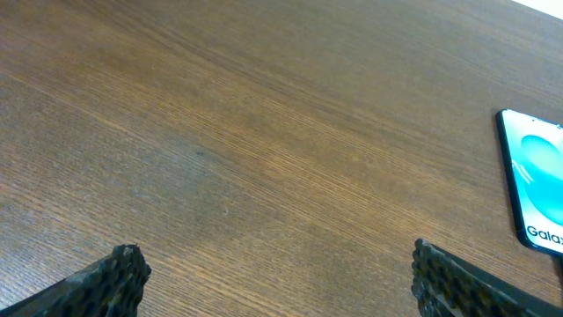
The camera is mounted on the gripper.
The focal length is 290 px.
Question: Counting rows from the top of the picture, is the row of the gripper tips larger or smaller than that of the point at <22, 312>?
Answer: Smaller

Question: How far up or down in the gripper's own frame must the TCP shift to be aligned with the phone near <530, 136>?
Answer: 3.6 centimeters down

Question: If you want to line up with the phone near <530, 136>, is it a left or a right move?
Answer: Right

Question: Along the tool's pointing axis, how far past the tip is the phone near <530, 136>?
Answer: 20.3 centimeters

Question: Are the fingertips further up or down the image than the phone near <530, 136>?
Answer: Down

